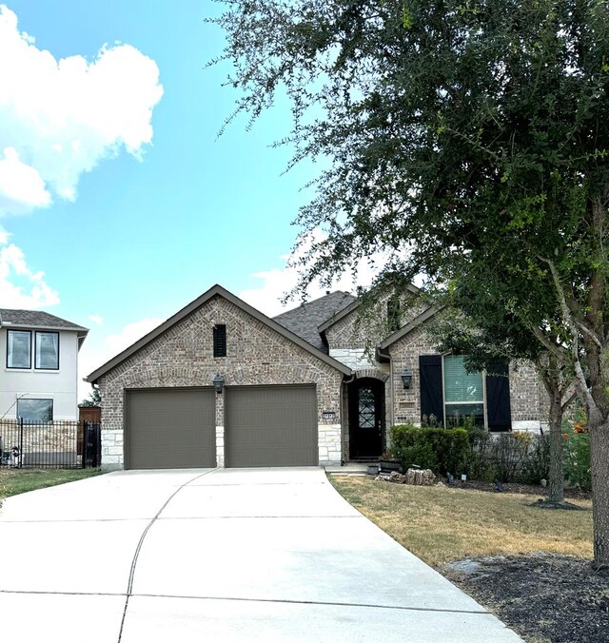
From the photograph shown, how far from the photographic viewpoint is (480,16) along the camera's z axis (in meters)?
6.33

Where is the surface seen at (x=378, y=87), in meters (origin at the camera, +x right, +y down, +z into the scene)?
(0.75, -2.37, 7.24)

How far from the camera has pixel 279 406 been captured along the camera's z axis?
20.2m

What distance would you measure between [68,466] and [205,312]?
722 cm

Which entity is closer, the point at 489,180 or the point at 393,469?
the point at 489,180

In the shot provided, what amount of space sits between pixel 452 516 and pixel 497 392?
28.3 feet

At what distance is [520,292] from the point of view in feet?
23.3

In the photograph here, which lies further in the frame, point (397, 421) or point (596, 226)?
point (397, 421)

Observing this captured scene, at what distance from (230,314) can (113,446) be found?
4.92 meters

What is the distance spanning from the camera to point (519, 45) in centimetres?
608

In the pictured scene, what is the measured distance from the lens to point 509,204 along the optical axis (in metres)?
6.66

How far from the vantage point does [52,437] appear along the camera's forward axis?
27.5 meters

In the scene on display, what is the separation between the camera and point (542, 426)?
19.3 m

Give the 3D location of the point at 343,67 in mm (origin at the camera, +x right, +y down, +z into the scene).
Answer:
(412, -2721, 7633)

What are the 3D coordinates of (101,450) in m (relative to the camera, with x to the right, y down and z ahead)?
(-6.05, 3.84, 21.28)

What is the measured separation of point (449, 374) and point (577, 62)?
14.0 m

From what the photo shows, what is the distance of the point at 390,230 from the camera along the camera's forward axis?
7906 mm

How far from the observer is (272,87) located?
25.1ft

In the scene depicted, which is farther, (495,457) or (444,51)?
(495,457)

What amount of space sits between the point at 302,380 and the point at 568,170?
13.7m

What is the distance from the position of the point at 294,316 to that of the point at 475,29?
67.4 feet
